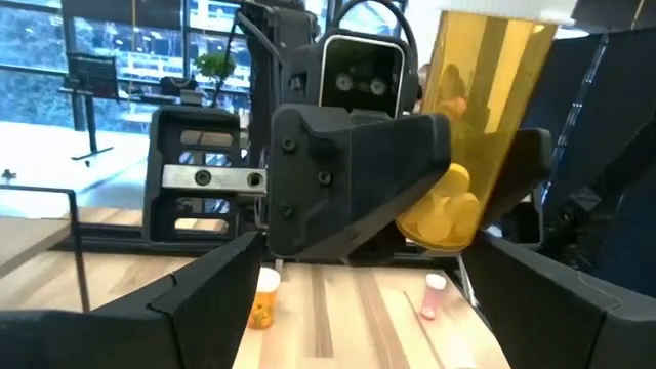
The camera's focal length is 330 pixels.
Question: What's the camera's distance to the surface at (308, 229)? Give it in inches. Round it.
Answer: 5 in from the camera.

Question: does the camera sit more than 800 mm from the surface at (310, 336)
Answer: nope

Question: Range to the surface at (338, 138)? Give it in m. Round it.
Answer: 0.11 m.

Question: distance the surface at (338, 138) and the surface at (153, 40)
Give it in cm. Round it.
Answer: approx 442 cm

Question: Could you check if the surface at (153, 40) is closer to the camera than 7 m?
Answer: yep

